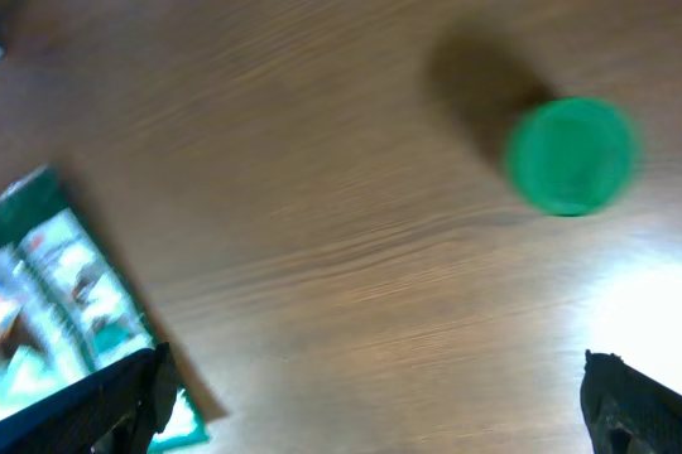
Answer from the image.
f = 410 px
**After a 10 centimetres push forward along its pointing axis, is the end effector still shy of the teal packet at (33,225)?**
Yes.

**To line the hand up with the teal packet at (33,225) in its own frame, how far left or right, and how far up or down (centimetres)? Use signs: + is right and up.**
(-31.4, -8.6)

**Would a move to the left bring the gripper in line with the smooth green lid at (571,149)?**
No.

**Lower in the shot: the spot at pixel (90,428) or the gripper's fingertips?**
The spot at pixel (90,428).

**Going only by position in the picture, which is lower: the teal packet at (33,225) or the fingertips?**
The fingertips.

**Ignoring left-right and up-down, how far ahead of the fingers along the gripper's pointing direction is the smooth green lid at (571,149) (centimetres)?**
14.8

